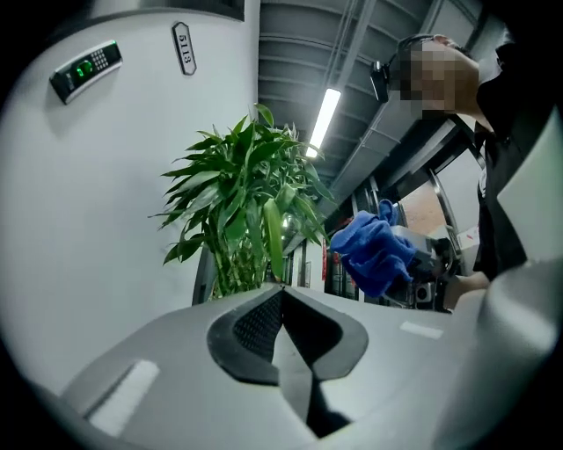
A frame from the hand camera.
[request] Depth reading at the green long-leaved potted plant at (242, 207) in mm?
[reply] 323 millimetres
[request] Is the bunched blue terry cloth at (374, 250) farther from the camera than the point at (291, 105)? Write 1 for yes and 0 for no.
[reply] 0
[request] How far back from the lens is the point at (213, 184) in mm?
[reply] 322 millimetres
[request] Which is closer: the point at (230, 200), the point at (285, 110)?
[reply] The point at (230, 200)
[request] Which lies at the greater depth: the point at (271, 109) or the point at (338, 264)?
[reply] The point at (338, 264)
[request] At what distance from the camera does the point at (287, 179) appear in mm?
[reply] 494 millimetres
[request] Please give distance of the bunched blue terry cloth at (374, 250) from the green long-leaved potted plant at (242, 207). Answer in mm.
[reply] 286 millimetres
